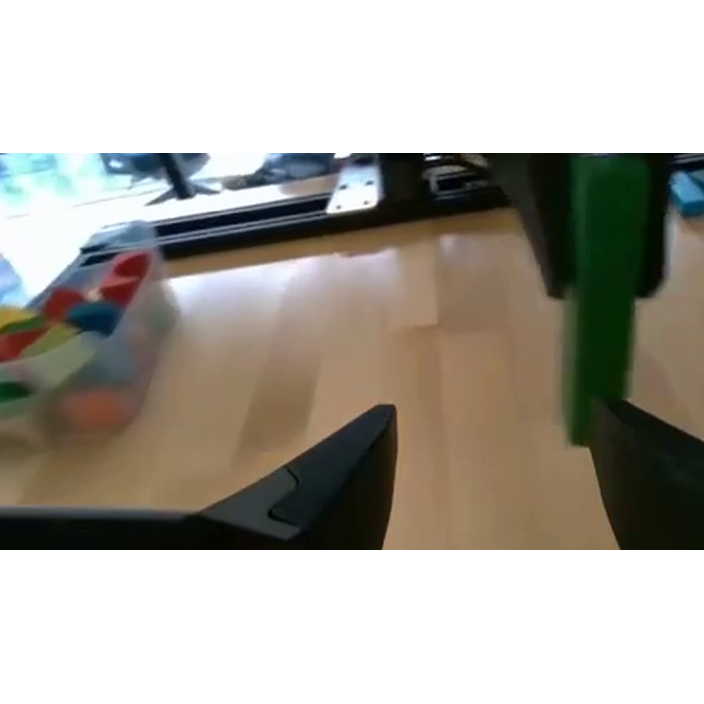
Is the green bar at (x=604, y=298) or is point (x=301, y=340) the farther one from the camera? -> point (x=301, y=340)
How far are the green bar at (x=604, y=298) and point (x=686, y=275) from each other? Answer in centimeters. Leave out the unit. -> 35.5
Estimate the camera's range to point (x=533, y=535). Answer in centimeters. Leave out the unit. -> 26.9
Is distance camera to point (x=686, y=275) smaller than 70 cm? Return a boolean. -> true
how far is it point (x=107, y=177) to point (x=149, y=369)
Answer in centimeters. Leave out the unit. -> 306.0
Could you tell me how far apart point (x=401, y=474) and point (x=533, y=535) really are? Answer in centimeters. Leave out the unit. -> 8.5
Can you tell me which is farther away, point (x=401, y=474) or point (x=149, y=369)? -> point (x=149, y=369)
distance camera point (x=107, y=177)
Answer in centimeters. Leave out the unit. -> 311.5
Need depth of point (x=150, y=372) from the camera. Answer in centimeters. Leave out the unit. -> 46.0
